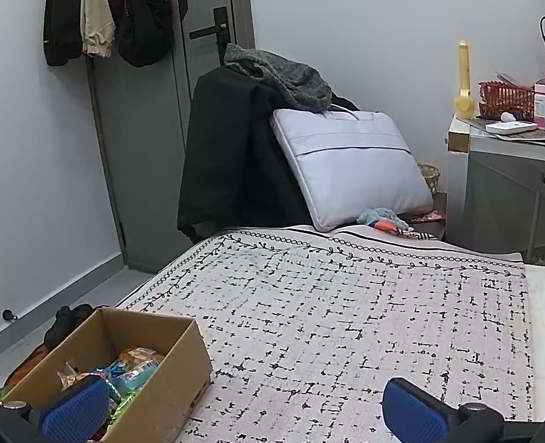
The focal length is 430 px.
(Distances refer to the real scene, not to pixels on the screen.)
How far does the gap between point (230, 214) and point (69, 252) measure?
108.0cm

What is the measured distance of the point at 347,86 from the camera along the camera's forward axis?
123.8 centimetres

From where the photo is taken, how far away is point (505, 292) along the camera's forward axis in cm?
62.0

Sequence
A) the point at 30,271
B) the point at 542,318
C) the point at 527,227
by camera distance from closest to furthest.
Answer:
the point at 542,318 < the point at 527,227 < the point at 30,271

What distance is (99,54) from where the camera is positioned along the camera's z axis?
139.4cm

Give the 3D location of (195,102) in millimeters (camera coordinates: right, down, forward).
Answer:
(-175, -282, 970)

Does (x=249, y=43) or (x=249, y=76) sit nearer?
(x=249, y=76)

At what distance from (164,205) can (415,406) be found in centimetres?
170.4

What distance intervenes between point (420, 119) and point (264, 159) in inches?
21.14

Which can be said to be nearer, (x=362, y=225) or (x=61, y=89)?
(x=362, y=225)

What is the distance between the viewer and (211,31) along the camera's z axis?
1.366m

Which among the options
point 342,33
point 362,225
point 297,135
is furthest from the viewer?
point 342,33

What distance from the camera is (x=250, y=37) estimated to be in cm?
132.6

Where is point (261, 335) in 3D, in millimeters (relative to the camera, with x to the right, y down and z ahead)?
(-14, 163, 600)

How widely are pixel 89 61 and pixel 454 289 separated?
1684mm

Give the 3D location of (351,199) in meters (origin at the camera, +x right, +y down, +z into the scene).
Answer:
(0.168, -0.048, 0.907)

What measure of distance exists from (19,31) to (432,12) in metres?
1.447

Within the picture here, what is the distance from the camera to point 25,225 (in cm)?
147.2

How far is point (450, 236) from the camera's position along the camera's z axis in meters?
0.956

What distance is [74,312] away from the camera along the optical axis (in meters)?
1.456

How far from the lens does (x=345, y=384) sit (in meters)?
0.482

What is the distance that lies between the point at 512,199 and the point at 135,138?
141.3cm

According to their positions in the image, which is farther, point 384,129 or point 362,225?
point 384,129
